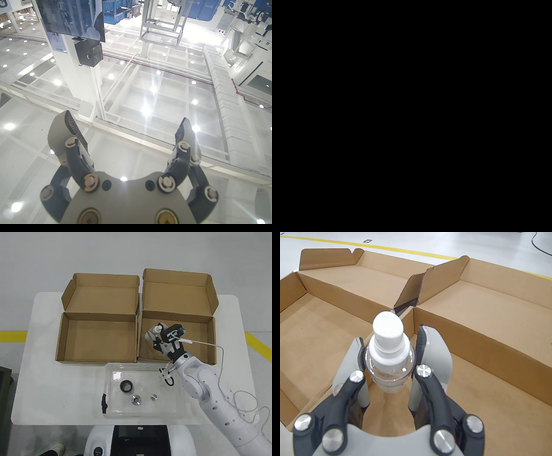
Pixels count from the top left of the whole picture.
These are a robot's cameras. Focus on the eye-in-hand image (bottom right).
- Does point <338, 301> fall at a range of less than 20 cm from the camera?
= no
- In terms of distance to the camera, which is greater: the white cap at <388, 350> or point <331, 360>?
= point <331, 360>
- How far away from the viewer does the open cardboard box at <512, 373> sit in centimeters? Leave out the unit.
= 22.1
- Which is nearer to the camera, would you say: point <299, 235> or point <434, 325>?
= point <434, 325>
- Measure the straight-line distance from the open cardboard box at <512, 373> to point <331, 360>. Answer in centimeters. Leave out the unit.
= 29.3
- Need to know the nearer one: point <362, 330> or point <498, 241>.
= point <362, 330>
